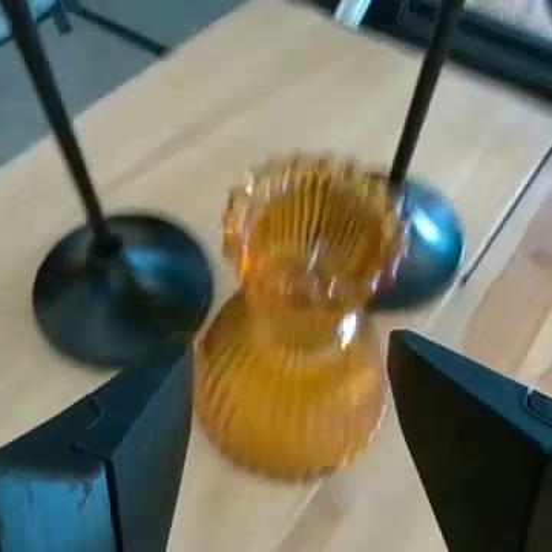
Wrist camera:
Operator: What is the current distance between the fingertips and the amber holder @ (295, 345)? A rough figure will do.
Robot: About 0.02 metres.
